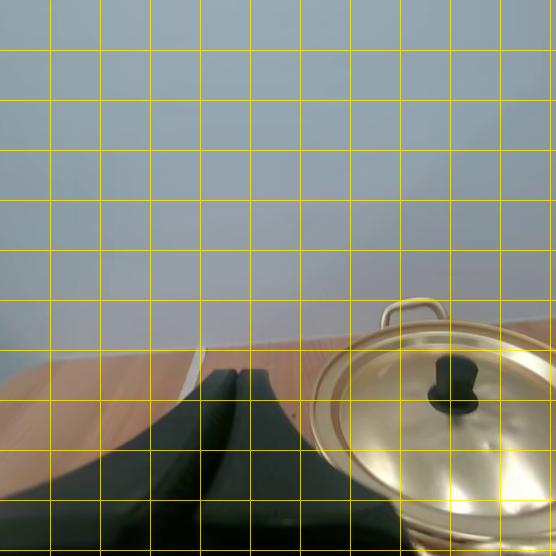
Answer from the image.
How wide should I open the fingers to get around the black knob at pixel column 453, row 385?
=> 2.2 cm
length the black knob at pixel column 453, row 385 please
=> 3.3 cm
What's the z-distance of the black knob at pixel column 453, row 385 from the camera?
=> 24.7 cm
